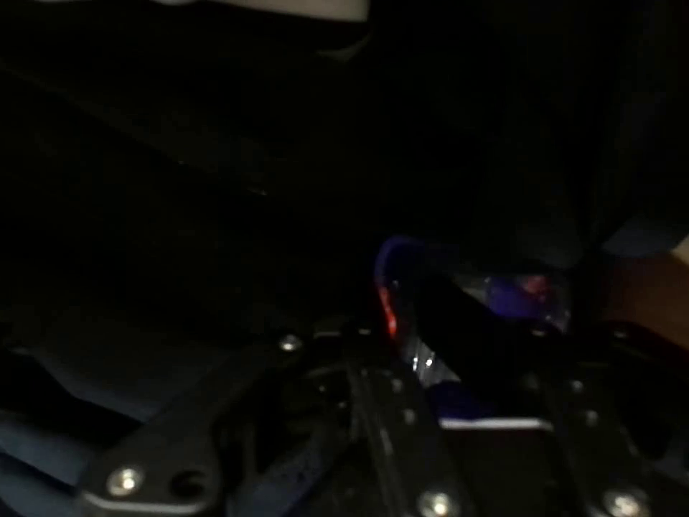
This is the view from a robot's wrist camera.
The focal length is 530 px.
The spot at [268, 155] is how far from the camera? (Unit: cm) The spot at [268, 155] sits about 15.4 centimetres away.
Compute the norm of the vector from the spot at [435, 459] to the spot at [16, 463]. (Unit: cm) I'd say 16.5 centimetres.
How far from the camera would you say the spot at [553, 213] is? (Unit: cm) The depth is 14.4 centimetres.
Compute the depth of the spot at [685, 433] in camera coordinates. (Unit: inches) I'd estimate 4.7 inches.
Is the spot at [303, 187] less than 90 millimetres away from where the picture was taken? Nope.
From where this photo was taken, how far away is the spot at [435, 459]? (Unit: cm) Around 7.9 centimetres.
